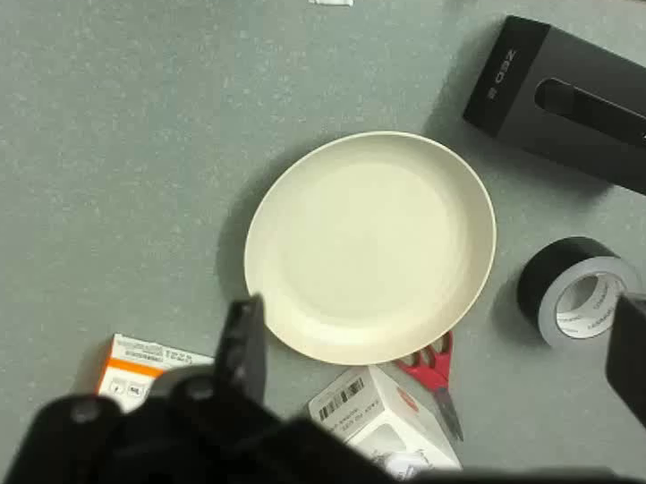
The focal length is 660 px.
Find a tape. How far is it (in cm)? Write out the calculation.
Pixel: (574, 281)
Endpoints: (544, 338), (604, 246)
Size in pixels = √((604 − 544)² + (338 − 246)²) = 110 px
Real size ≈ 11.5 cm
Distance from the camera = focal length × real size / size in pixels = 660 × 11.5 / 110 = 69.0 cm
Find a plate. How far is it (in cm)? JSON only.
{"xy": [371, 236], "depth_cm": 67.0}
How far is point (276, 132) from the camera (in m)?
0.612
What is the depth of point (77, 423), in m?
0.104
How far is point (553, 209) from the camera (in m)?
0.695
